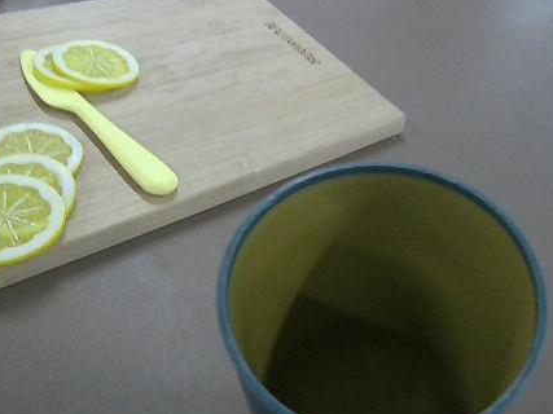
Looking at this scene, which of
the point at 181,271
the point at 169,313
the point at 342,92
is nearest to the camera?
the point at 169,313

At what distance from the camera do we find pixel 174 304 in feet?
1.08

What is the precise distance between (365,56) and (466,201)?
40.7 centimetres

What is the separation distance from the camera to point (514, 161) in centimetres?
46.1

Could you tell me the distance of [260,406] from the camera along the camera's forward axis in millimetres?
133

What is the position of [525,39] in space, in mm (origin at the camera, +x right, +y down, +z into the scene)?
(258, -174, 610)

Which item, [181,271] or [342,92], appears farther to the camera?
[342,92]

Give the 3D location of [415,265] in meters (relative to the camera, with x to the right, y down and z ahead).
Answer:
(0.043, 0.018, 0.184)

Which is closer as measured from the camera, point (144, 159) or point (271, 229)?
point (271, 229)

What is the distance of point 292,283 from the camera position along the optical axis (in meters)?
0.19

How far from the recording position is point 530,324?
0.14m

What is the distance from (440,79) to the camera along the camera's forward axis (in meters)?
0.53

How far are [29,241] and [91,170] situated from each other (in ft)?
0.22

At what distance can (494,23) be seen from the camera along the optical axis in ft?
2.05

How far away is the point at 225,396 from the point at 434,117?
29.8 centimetres

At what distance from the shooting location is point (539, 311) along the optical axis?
0.452 ft

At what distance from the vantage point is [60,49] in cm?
43.4

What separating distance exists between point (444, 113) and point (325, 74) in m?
0.10

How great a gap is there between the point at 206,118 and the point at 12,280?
0.17 meters

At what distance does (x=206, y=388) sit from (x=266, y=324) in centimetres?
12.8

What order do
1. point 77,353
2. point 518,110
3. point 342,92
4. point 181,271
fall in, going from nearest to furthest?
point 77,353, point 181,271, point 342,92, point 518,110

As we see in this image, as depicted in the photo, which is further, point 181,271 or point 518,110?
point 518,110

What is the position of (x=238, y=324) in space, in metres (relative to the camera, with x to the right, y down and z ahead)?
(-0.010, 0.030, 0.157)
